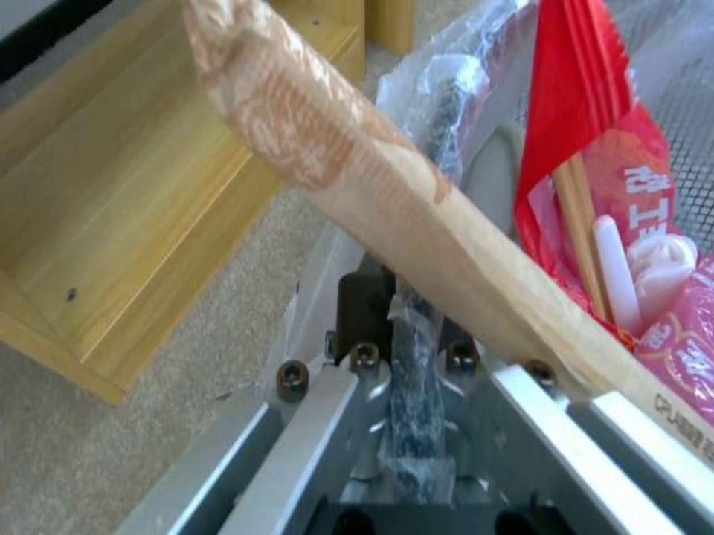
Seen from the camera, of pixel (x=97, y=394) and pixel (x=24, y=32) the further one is pixel (x=24, y=32).
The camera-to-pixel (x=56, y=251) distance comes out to 463 millimeters.
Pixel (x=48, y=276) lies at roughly 449 millimeters from the camera.
